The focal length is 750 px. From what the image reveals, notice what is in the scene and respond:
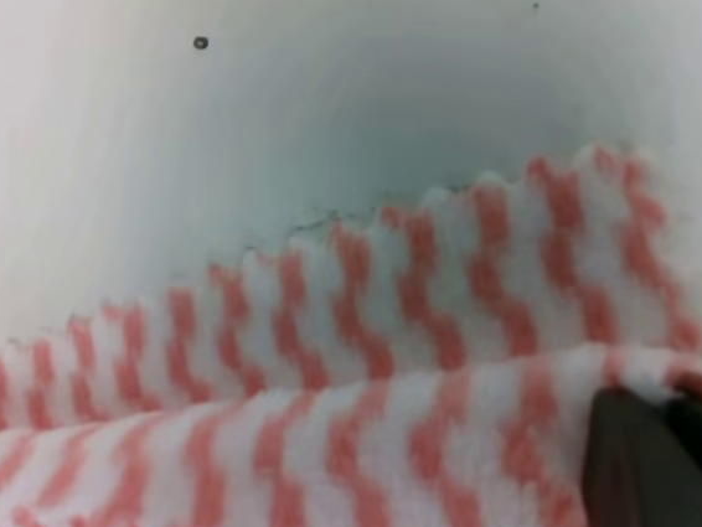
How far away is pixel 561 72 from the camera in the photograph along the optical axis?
144mm

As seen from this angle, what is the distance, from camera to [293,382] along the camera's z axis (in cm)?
16.0

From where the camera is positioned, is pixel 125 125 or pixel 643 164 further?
pixel 125 125

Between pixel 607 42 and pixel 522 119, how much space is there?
2.0 centimetres

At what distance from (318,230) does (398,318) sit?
2.6 centimetres

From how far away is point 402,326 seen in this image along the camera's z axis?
151mm

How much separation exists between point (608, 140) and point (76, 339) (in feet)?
0.421

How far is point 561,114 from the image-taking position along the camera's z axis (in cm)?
14.3

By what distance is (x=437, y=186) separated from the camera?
0.152 m

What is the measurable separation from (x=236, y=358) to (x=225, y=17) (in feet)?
0.254

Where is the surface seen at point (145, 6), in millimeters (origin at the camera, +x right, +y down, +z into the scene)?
(-49, -61, 183)

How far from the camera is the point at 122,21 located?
0.611 feet

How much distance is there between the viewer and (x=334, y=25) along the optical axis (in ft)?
0.536

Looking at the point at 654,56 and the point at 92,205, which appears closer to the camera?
the point at 654,56

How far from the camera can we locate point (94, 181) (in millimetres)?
188

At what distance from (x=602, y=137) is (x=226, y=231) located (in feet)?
0.269

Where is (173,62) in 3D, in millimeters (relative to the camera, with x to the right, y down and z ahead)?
(-42, -47, 180)

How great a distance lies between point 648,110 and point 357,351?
71 mm

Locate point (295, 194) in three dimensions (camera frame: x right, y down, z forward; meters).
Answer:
(-0.012, -0.015, 0.165)

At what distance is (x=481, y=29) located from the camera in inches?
5.92
